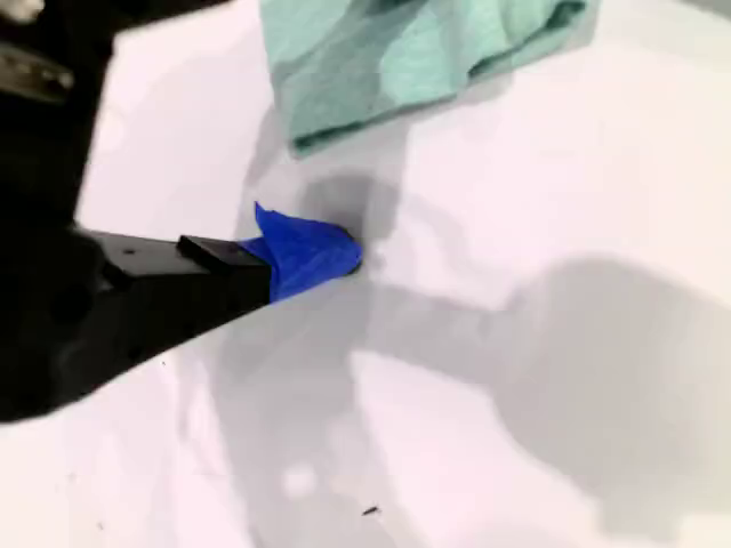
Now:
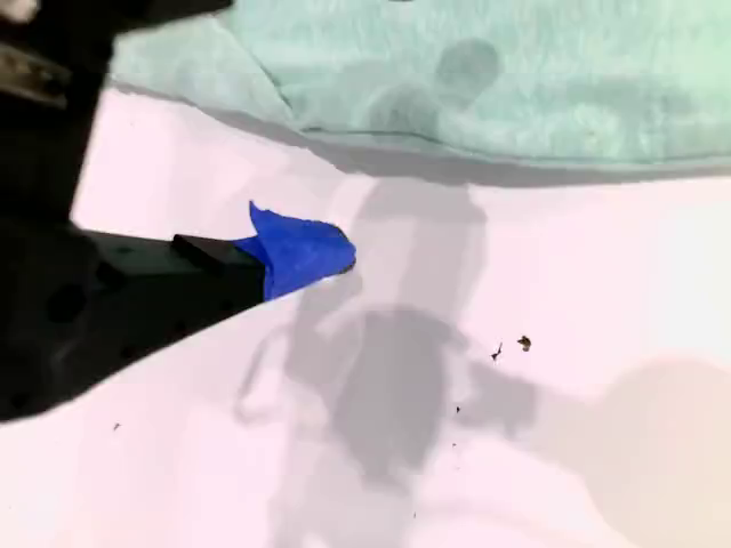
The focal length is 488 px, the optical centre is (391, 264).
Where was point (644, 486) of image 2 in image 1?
out of view
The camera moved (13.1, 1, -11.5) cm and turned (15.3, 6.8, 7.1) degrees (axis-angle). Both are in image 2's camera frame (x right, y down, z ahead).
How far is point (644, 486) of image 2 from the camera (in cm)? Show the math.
Match in image 1: out of view, so can't triangulate
Depth ≈ 10.7 cm
